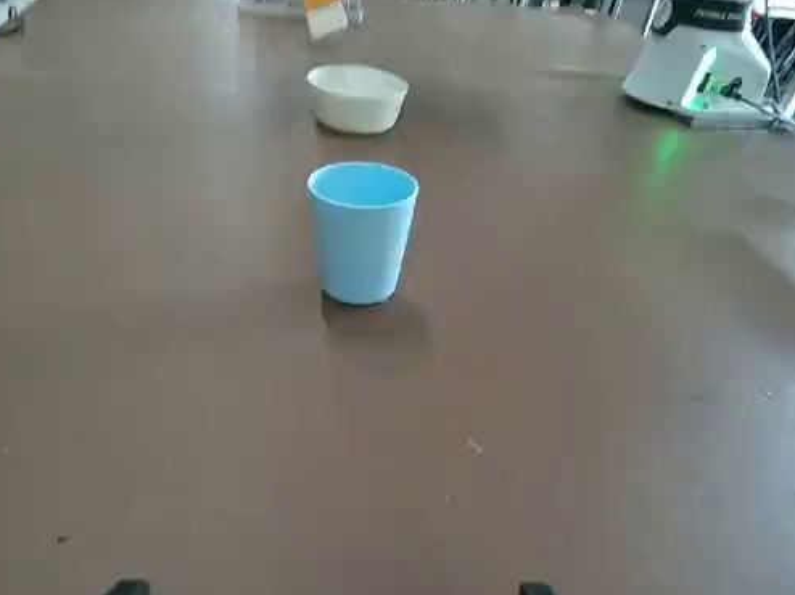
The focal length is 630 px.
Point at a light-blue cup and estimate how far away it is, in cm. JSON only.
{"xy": [359, 230], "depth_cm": 41.2}
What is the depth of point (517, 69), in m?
1.009
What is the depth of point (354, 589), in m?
0.295
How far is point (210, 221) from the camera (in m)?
0.541
